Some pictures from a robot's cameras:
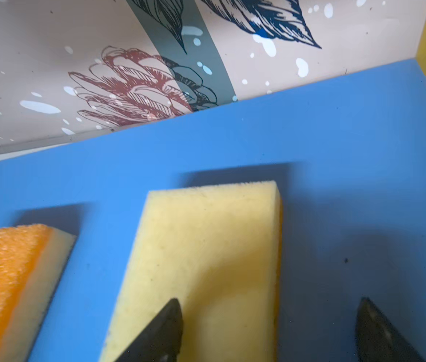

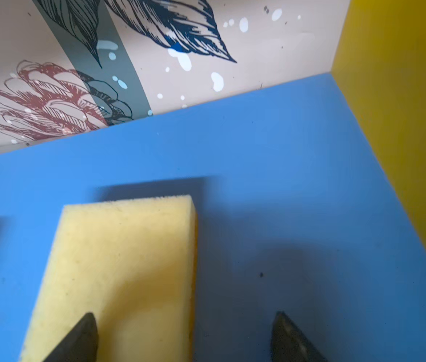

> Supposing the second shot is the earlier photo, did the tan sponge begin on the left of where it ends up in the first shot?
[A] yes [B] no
A
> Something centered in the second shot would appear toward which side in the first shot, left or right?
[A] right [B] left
A
